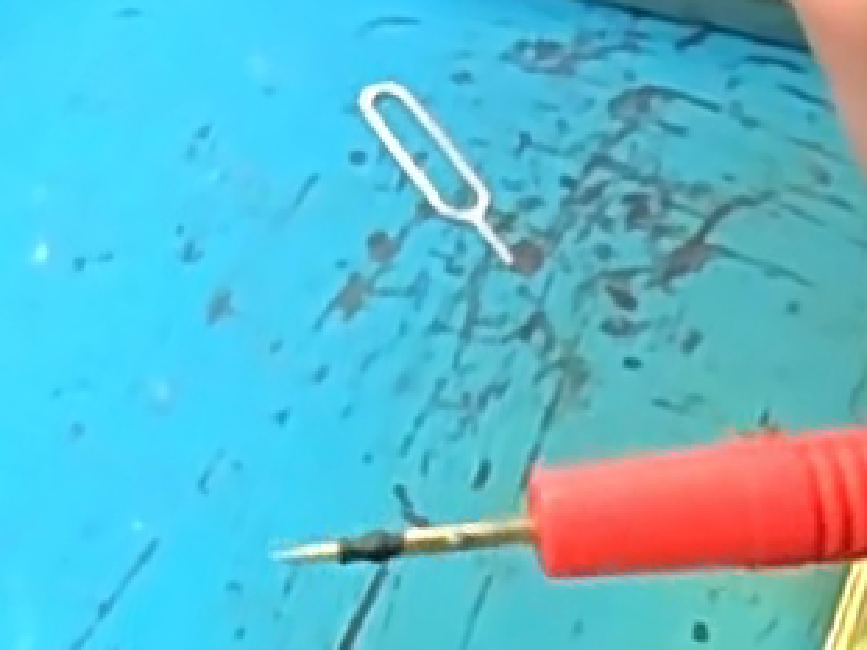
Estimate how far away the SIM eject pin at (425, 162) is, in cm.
23.5
